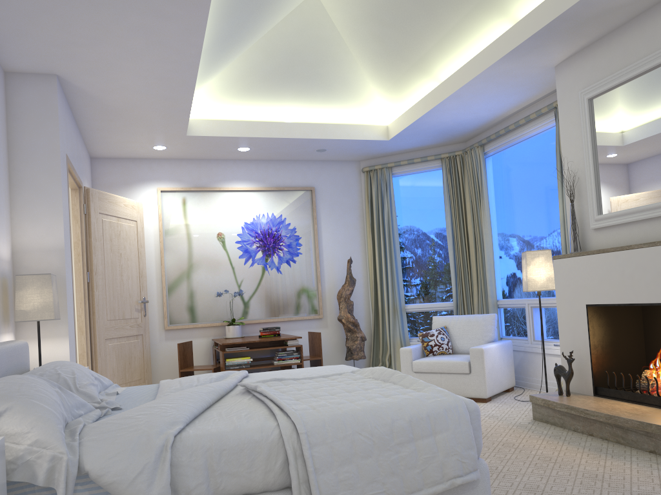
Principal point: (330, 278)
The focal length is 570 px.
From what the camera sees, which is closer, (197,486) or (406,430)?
(197,486)

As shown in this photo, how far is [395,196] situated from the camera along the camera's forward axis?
21.2 ft

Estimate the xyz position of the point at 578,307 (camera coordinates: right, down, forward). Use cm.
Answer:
(168, 20, 388)

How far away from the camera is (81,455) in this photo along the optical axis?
5.60ft

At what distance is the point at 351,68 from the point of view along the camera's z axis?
5.27 meters

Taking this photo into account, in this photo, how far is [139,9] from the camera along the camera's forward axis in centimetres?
298

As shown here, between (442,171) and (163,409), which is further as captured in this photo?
(442,171)

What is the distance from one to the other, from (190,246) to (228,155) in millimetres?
1029

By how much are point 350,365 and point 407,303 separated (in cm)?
94

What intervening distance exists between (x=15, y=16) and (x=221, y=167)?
10.4 feet

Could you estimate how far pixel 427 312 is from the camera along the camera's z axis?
6232 mm

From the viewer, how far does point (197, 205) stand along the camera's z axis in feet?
19.7

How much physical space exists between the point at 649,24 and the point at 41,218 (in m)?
3.88

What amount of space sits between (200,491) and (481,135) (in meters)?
4.88

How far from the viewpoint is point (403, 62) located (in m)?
4.90

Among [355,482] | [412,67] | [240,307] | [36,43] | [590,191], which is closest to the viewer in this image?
[355,482]

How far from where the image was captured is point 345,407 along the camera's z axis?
6.73 feet

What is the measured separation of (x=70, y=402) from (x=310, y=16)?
3.81 m

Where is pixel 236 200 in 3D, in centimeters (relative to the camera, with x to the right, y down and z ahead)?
(-101, -83, 612)

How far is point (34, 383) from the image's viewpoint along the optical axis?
1.90m

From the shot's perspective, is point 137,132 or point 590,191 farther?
point 137,132

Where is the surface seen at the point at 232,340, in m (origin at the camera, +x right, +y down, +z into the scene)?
(-0.93, 0.59, 5.43)

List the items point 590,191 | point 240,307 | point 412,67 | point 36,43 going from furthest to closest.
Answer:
point 240,307, point 412,67, point 590,191, point 36,43
